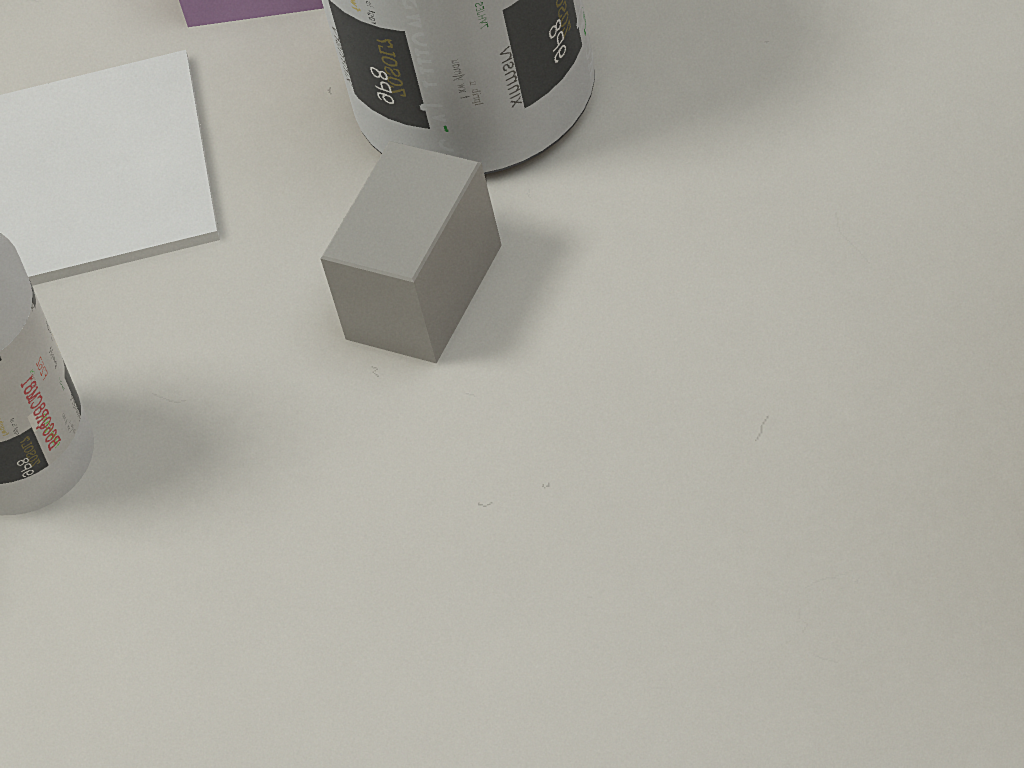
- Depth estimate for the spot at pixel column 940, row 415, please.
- That's 92.3 centimetres.
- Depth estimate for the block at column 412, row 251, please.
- That's 93.8 centimetres.
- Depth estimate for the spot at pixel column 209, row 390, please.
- That's 96.8 centimetres.
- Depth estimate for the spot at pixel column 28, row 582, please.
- That's 93.6 centimetres.
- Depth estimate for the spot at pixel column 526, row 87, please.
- That's 97.6 centimetres.
